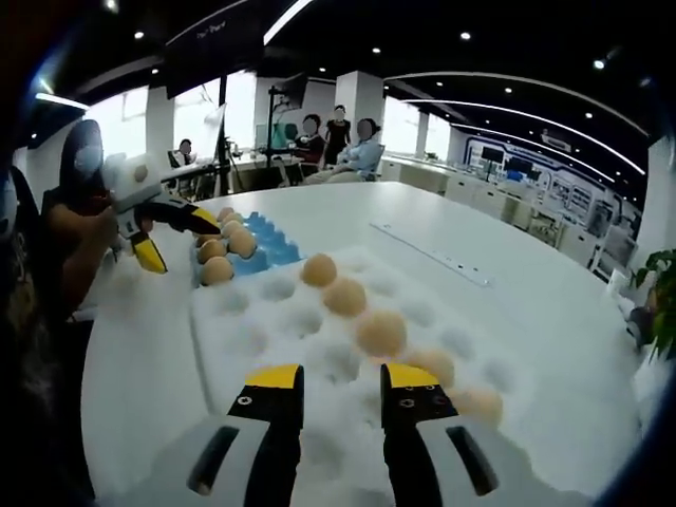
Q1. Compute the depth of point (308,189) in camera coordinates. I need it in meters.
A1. Roughly 0.80 m.

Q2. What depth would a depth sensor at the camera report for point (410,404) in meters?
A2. Roughly 0.07 m.

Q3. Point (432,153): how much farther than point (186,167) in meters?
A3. Roughly 4.59 m.

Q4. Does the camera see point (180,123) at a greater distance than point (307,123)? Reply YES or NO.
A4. YES.

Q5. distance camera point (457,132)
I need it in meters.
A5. Roughly 5.48 m.

